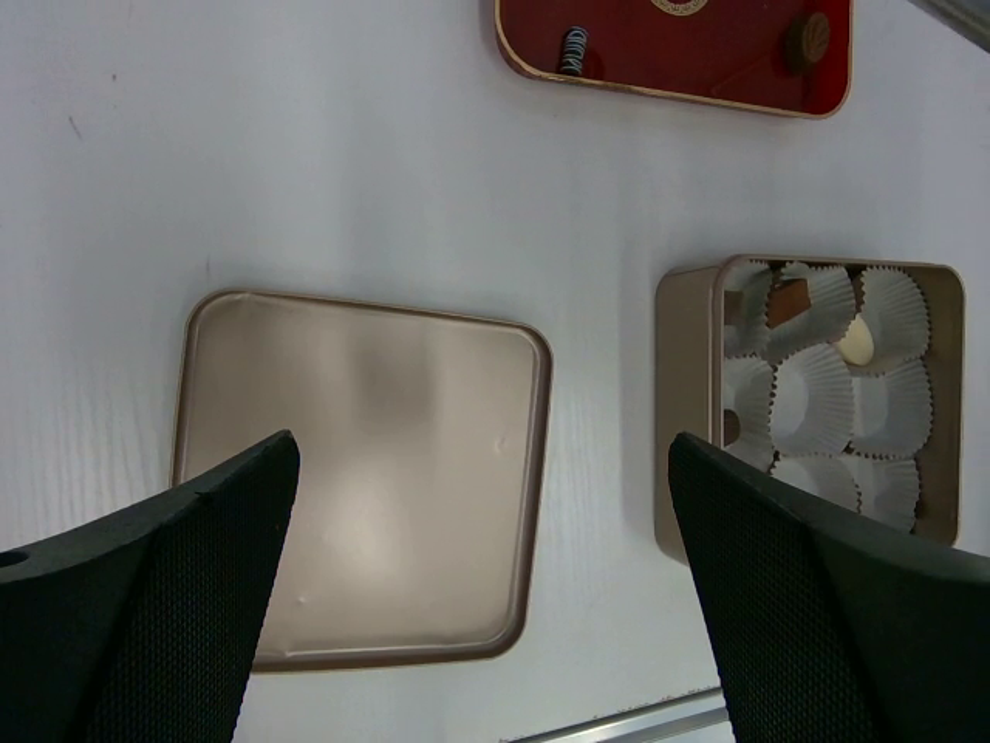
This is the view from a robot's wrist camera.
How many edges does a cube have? A cube has twelve edges.
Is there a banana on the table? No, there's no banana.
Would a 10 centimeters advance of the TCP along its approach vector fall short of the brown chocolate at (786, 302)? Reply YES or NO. YES
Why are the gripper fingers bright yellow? They aren't yellow; they're black.
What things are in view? A tin holding paper cups and a few chocolates, a flat tan lid, a red tray with two small items, a pale table, metal bars at the edges and two dark gripper fingers.
